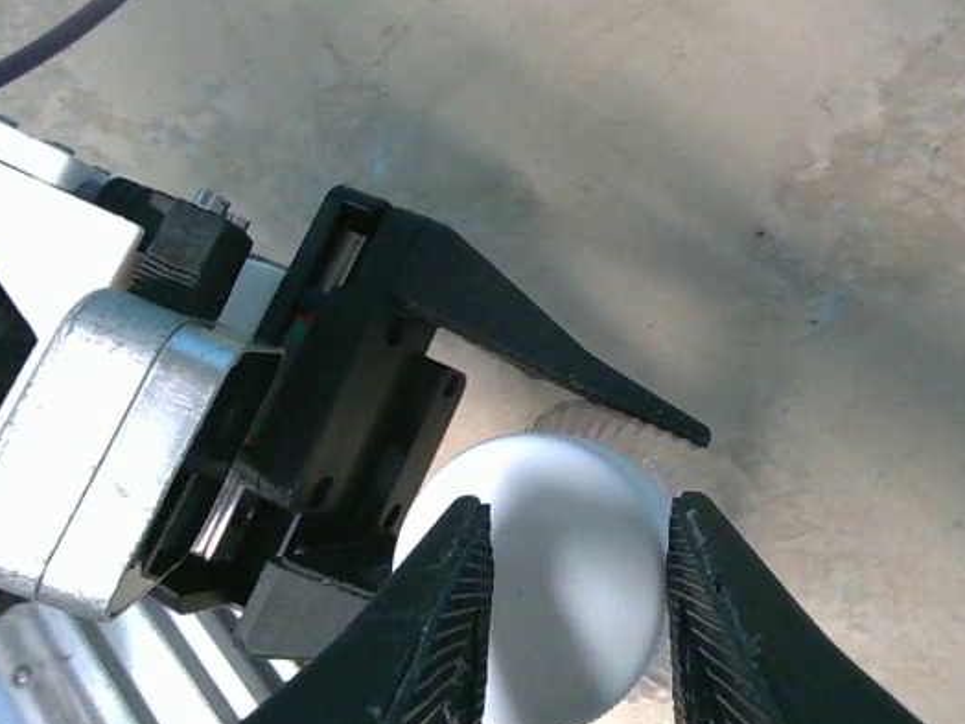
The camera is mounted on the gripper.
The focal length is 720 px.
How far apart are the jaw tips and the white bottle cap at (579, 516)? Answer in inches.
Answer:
0.1 inches
